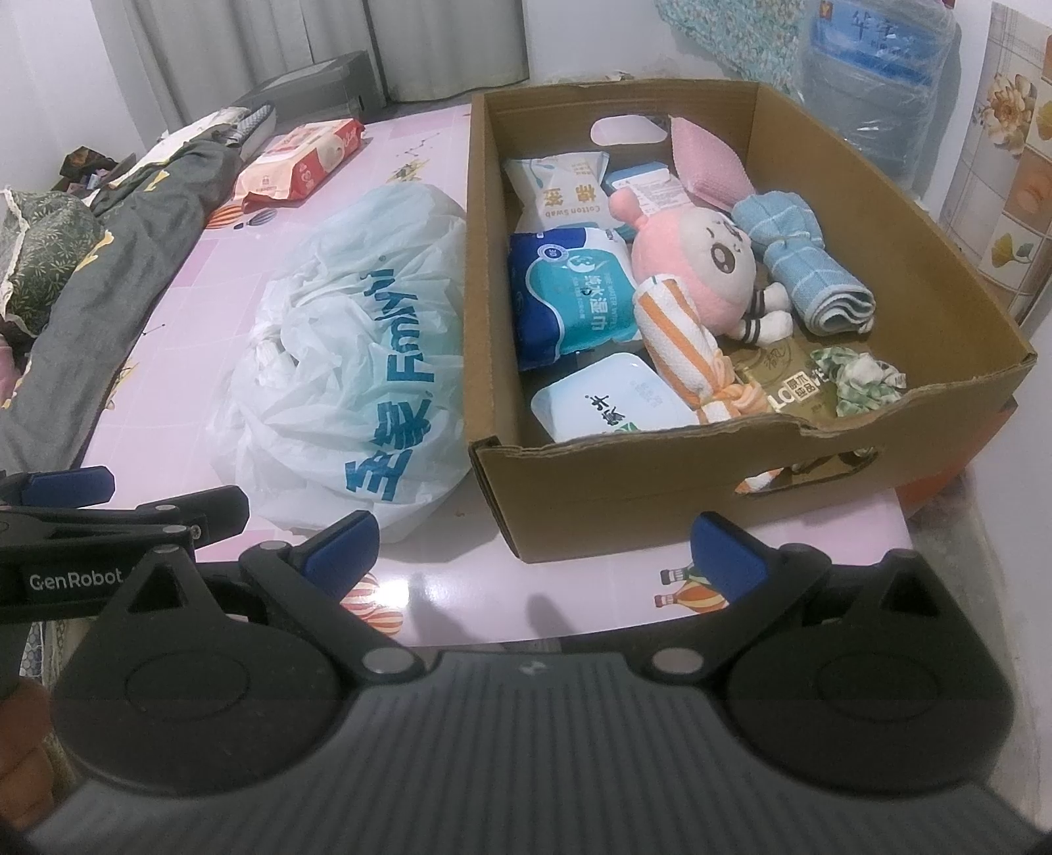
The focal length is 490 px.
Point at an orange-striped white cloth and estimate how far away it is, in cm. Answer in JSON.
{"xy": [684, 346], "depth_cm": 21.2}
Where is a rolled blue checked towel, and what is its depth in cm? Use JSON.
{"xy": [806, 267], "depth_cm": 26.0}
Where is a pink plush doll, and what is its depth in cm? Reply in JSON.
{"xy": [697, 264], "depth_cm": 23.1}
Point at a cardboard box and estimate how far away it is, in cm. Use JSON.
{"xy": [632, 487], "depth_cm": 17.4}
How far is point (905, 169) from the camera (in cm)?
55.3
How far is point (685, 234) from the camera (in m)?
0.238
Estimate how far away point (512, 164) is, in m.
0.378
